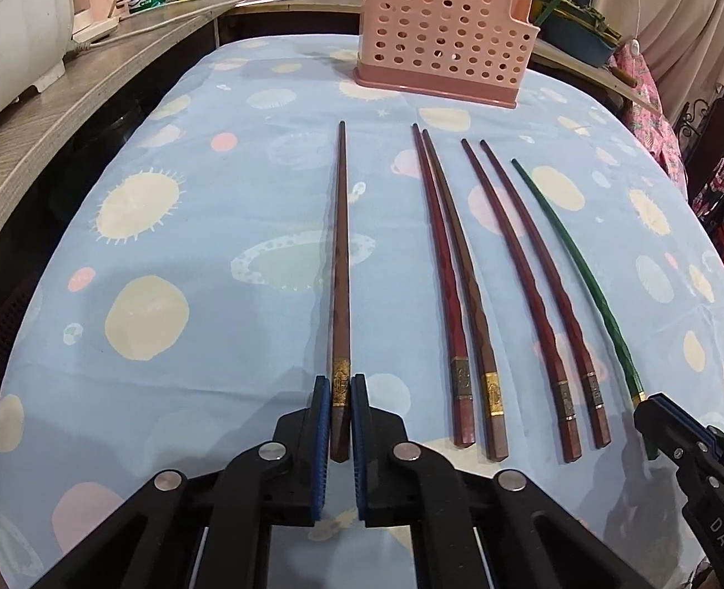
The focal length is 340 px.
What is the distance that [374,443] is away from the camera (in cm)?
8.0

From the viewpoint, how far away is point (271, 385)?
13.6cm

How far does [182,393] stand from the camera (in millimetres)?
128

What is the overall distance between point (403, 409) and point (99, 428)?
0.452 ft

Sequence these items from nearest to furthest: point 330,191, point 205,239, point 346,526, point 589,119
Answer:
1. point 346,526
2. point 205,239
3. point 330,191
4. point 589,119

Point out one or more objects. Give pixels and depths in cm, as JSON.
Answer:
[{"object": "pink perforated utensil basket", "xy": [444, 27], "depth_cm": 24.6}, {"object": "blue patterned tablecloth", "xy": [172, 202], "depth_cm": 18.6}, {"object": "brown chopstick", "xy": [341, 269], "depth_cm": 16.7}]

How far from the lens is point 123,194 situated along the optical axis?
187 millimetres

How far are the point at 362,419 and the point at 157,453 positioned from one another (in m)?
0.09

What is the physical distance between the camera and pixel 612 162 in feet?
0.97

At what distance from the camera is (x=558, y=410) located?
5.54 inches

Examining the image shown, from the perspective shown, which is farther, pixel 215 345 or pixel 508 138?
pixel 508 138

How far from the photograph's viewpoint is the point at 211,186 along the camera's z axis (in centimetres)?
19.6

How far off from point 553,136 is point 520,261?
21.6 centimetres

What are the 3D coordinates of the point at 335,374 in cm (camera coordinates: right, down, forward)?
(-1.0, 3.2, 13.3)

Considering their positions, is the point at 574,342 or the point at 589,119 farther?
the point at 589,119

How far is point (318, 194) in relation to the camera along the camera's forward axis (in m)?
0.20

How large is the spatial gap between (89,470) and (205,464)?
2.35 inches

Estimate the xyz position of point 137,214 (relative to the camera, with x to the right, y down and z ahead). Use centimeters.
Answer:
(-14.2, -5.2, 17.9)
